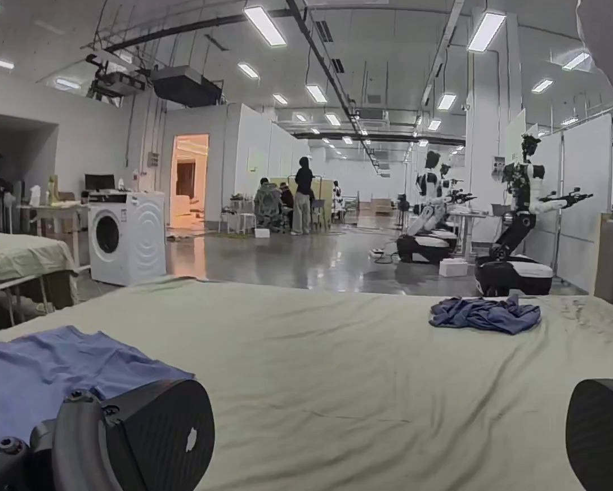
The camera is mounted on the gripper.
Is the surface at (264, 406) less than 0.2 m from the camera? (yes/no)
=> No
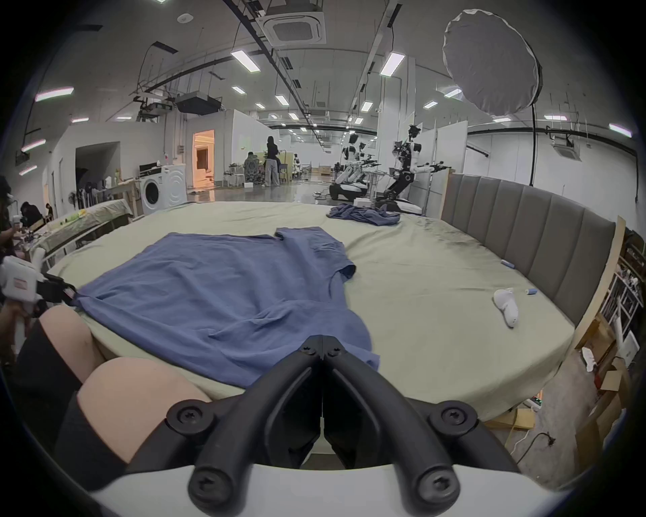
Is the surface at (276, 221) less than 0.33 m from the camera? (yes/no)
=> No
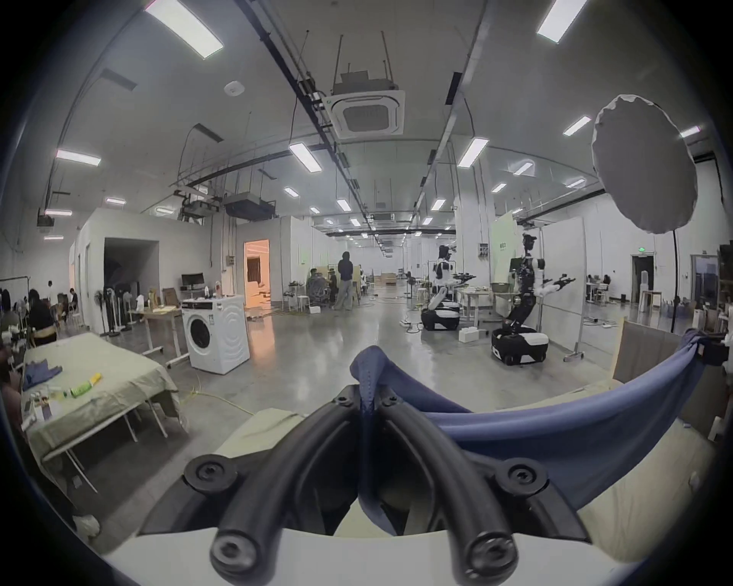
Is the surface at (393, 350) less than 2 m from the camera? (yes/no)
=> No
